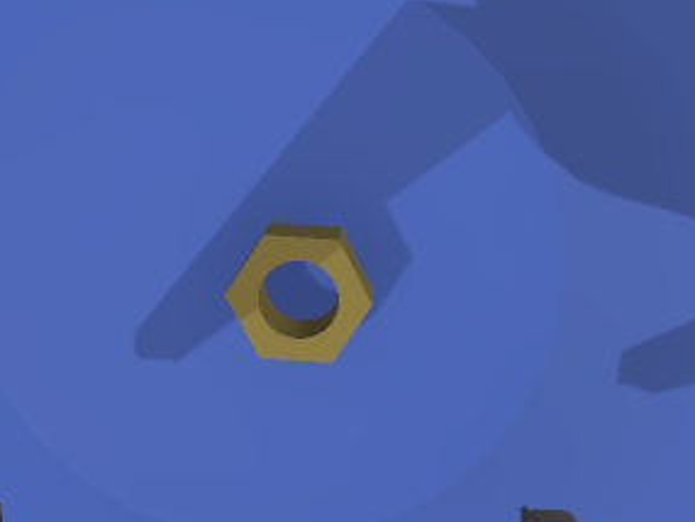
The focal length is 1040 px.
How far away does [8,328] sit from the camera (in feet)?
0.563

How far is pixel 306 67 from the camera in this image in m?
0.161

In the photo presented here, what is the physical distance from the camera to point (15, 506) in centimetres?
17.4

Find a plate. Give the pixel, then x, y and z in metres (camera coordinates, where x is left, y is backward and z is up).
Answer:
[96,135], at (0.038, -0.164, 0.019)

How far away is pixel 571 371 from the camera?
0.552ft

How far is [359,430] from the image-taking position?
0.174 meters

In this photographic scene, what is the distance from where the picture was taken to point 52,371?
0.568 feet

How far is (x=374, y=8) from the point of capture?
0.520ft

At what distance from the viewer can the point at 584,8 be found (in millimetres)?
151

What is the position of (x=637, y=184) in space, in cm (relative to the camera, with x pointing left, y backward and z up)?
(-4.4, -15.8, 1.2)

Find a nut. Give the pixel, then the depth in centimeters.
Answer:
(288, 330), 16.3 centimeters
